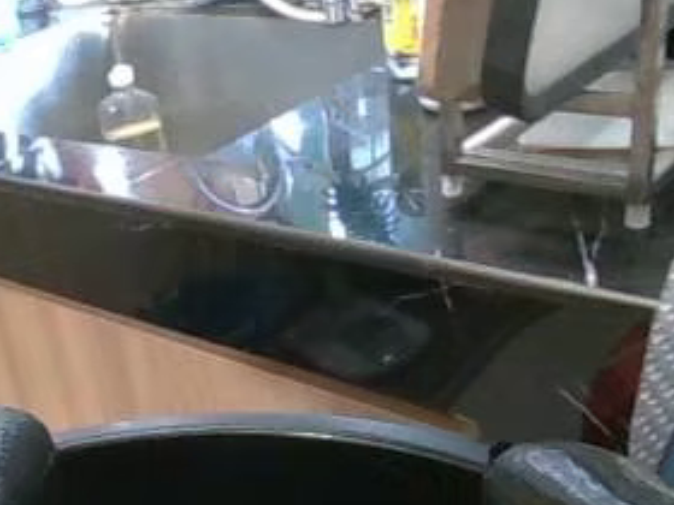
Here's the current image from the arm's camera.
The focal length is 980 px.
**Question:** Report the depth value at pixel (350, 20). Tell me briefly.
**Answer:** Somewhere near 40.2 in.

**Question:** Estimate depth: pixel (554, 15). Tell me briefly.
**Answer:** I'd estimate 17.0 in.

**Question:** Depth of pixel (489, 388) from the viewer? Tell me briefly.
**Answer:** Depth: 20.6 in.

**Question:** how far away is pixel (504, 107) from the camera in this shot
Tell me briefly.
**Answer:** The depth is 17.8 in.

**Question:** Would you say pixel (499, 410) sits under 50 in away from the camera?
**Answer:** yes

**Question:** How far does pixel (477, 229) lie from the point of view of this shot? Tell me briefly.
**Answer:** Looks like 20.5 in.

